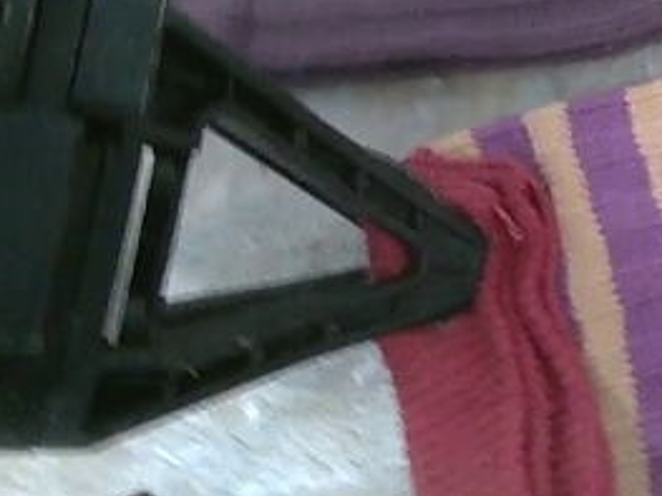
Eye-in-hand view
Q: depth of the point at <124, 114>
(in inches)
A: Somewhere near 4.9in.
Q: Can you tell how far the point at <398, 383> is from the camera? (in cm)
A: Close to 19.0cm.
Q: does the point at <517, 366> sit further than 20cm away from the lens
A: No
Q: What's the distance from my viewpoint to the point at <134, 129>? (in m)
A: It's roughly 0.131m from the lens.
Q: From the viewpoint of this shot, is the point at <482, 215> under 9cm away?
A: No
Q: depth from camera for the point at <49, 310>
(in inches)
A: I'd say 5.2in.
